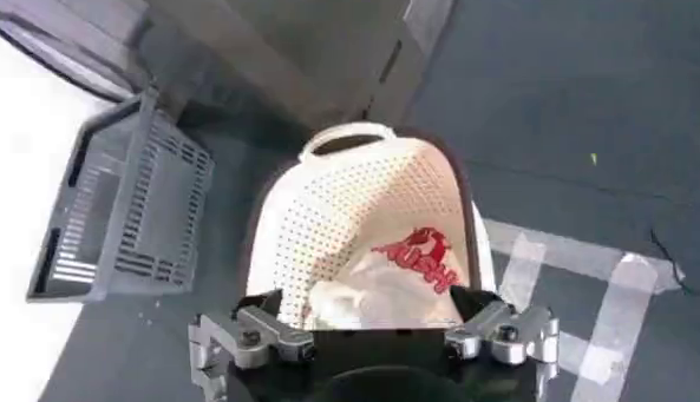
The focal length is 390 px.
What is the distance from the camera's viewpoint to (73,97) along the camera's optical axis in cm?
79.3

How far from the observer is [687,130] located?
1.357 ft

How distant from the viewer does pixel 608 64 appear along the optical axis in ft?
1.589

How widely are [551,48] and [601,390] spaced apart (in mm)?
427

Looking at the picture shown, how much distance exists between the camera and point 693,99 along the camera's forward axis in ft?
1.384

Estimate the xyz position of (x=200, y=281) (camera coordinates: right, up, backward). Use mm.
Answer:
(-268, -143, -695)

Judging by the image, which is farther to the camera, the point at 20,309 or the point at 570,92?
the point at 20,309

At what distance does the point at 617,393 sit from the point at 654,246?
0.494 ft

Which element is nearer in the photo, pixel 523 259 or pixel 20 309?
pixel 523 259

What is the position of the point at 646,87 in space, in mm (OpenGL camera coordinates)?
(346, 132, -450)

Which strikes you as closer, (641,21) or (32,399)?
(641,21)

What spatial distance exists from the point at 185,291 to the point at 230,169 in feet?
0.789

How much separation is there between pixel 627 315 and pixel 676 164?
0.170 metres

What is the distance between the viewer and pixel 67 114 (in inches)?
31.20

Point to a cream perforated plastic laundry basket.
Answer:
[364, 215]

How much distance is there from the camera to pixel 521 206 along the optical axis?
0.479 metres

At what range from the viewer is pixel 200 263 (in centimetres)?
70.9

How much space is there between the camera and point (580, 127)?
1.559 feet
